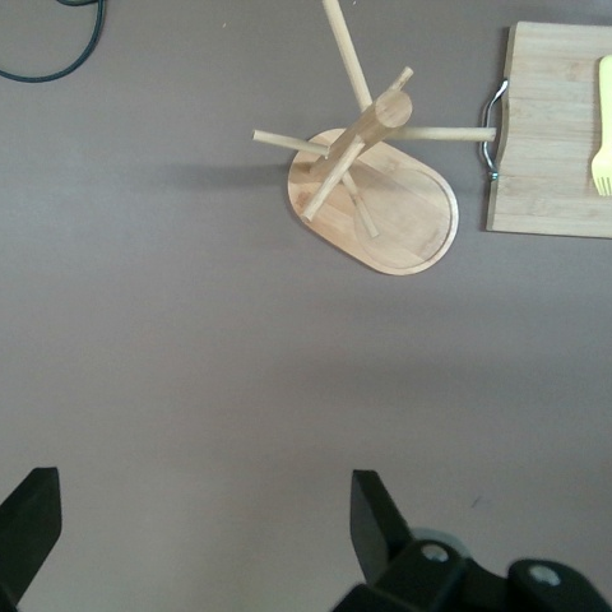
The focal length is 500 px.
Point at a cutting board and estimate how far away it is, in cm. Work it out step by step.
Location: (571, 126)
Edge pixels: (563, 234), (574, 26)
Size in pixels = sqrt((574 - 563)^2 + (234 - 26)^2) = 208 px
Real size: about 23.7 cm
Depth = focal length * real size / size in pixels = 500 * 23.7 / 208 = 57.0 cm
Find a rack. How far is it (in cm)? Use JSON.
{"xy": [374, 190], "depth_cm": 59.8}
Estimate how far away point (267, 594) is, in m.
0.68
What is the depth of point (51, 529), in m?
0.15
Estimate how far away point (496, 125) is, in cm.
59.3
